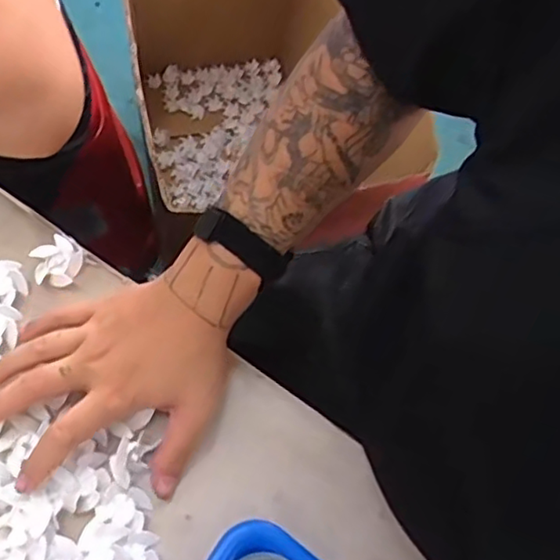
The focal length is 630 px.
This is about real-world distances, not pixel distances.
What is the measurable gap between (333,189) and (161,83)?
1151 mm

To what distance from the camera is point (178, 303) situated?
1.427ft

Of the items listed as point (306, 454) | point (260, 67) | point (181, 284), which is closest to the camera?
point (181, 284)

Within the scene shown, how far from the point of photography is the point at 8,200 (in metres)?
0.494

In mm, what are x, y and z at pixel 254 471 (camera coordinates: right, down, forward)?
(-21, 134, 470)

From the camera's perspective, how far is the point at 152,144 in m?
1.387

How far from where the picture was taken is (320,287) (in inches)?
23.28

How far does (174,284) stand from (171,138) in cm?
104.5

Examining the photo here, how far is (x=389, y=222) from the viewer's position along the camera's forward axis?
0.659 meters

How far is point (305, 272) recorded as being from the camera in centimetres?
60.1

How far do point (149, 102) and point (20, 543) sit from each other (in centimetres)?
117.2

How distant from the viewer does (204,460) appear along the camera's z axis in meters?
0.469

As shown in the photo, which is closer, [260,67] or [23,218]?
[23,218]

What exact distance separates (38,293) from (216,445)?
0.587 ft

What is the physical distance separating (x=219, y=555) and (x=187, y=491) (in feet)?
0.152

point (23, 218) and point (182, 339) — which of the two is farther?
point (23, 218)

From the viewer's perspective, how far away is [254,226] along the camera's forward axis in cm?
42.6

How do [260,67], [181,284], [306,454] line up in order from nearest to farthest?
[181,284] → [306,454] → [260,67]

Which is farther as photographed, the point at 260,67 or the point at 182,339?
the point at 260,67

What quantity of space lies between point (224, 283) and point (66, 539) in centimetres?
19.9

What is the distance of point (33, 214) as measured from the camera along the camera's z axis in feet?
1.620

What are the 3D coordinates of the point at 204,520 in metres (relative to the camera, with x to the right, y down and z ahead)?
(-0.055, 0.164, 0.457)

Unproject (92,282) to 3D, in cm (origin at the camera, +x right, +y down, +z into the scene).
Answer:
(-15.1, 0.1, 48.9)
